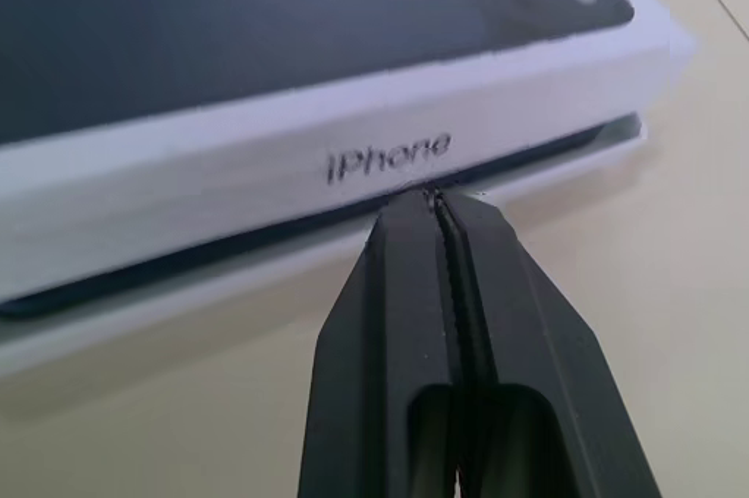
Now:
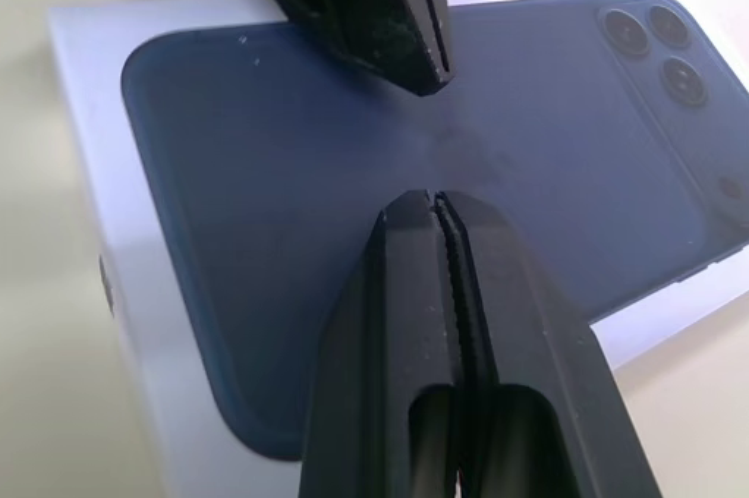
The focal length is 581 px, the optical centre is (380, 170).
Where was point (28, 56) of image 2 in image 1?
out of view
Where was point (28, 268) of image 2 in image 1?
out of view
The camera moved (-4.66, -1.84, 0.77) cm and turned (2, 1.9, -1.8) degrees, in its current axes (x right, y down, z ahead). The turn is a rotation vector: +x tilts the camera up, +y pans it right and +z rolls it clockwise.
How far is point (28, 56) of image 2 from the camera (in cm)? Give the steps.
In image 1: out of view, so can't triangulate
Estimated depth ≈ 12.0 cm
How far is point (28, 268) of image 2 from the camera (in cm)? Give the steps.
In image 1: out of view, so can't triangulate
Estimated depth ≈ 10.1 cm
